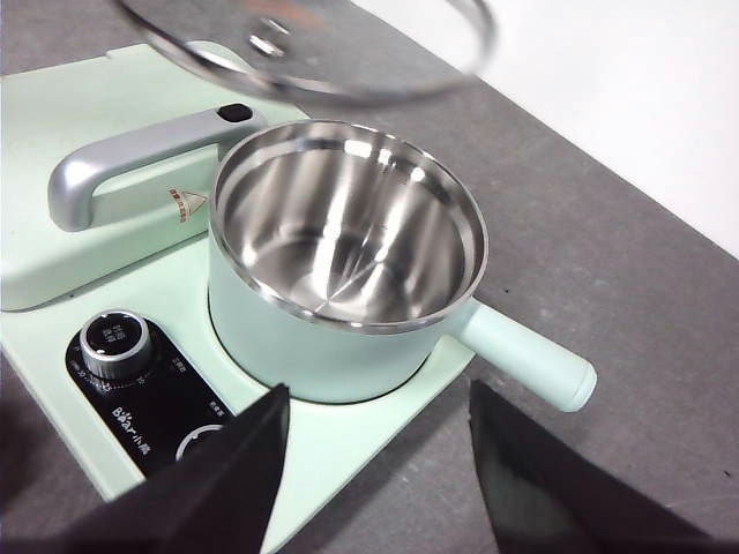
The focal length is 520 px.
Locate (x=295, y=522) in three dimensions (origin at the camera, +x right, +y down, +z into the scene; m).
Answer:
(-0.042, 0.124, 0.263)

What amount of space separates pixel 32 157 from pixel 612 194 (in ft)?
1.945

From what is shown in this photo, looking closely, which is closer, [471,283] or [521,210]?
[471,283]

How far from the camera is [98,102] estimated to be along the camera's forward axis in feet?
1.213

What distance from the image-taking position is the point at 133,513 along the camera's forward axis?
7.2 centimetres

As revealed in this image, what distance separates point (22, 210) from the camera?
293 mm

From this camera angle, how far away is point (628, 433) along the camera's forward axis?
16.65 inches

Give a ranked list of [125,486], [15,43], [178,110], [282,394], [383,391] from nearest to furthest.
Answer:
1. [282,394]
2. [125,486]
3. [383,391]
4. [178,110]
5. [15,43]

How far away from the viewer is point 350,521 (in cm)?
32.4

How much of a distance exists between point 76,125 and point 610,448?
453 mm

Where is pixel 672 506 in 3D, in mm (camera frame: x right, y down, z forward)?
(220, 173, 391)

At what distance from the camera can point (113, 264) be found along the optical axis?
314mm

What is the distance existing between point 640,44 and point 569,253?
26.7cm

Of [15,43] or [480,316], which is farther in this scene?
[15,43]

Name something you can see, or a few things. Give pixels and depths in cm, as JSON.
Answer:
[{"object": "steamer", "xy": [348, 260], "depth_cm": 36.1}, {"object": "lid", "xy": [303, 55], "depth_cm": 65.5}]

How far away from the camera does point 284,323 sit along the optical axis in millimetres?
253

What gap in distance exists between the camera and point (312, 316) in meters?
0.242

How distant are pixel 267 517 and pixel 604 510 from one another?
2.55 inches
